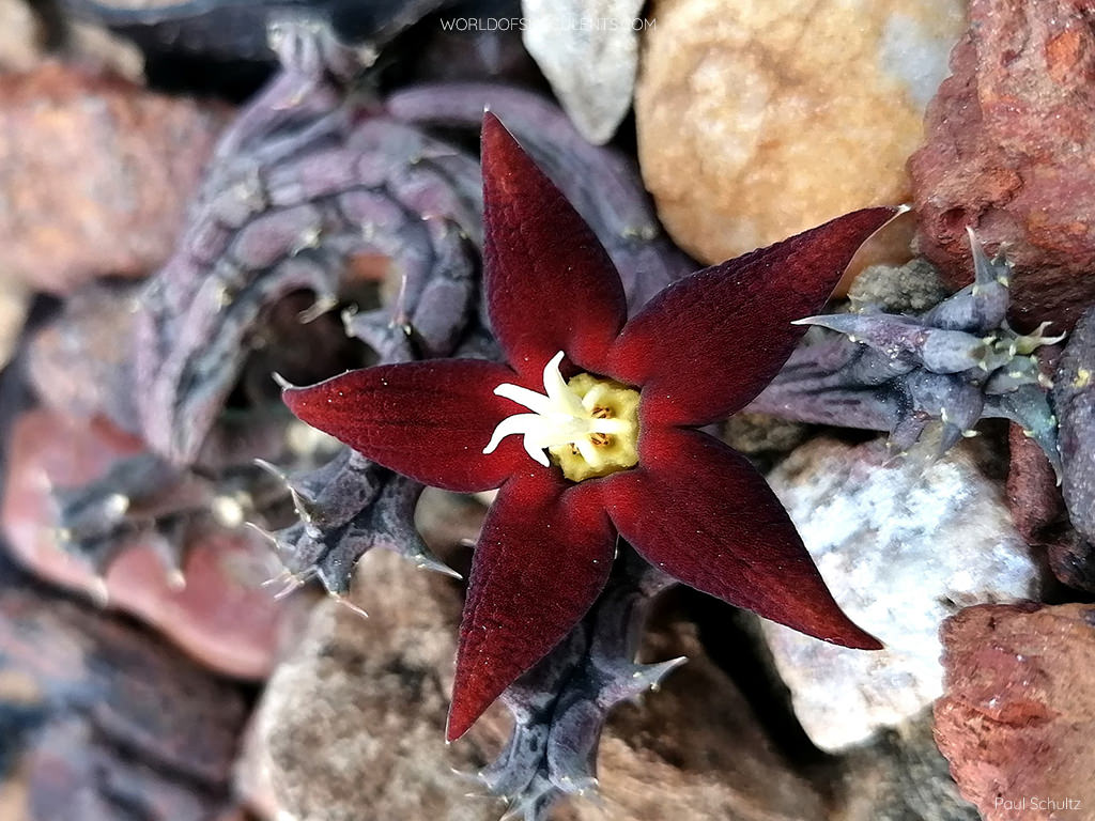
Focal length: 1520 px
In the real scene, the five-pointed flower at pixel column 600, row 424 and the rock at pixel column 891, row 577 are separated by 0.023 m, point to point.
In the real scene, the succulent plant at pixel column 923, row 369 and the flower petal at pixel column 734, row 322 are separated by 0.012 m, point to point.
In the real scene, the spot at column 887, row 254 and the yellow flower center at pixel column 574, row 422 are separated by 0.026 m, point to point.
